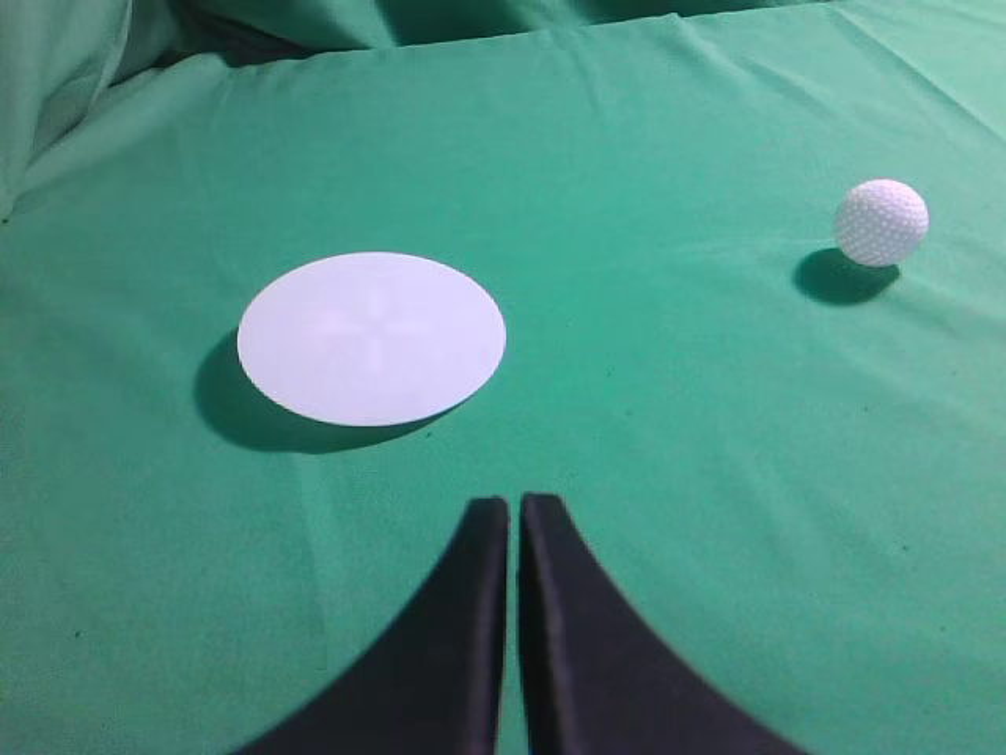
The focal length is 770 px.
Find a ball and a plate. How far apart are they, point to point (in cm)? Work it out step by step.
Ball: at (881, 220), depth ≈ 33.0 cm
Plate: at (373, 337), depth ≈ 32.2 cm
Gap across the image ≈ 22.0 cm
Depth gap = 33.0 − 32.2 = 0.8 cm
Total distance = √(gap across the image² + depth gap²) = √(22.0² + 0.8²) = 22.0 cm
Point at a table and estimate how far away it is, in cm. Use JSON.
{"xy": [678, 411], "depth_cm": 28.8}
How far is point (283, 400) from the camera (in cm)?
29.1
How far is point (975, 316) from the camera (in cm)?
31.9
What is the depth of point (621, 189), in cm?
41.4
